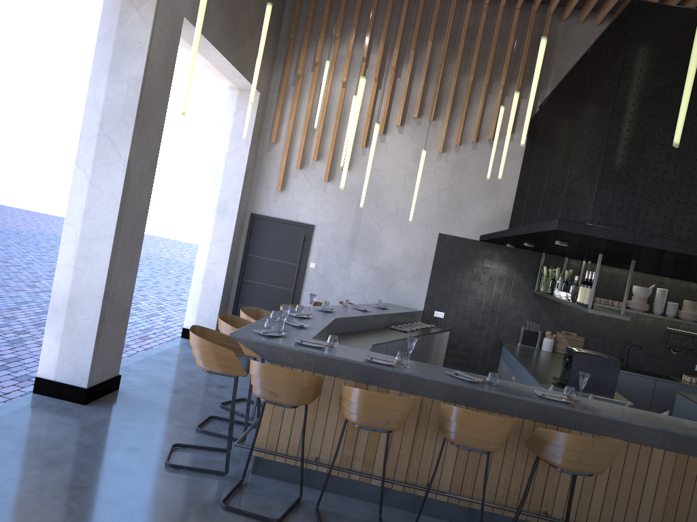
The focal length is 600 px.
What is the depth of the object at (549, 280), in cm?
867.0
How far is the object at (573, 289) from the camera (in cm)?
699.8
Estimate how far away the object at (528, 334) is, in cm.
886.9
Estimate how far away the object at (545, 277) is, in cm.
861.0
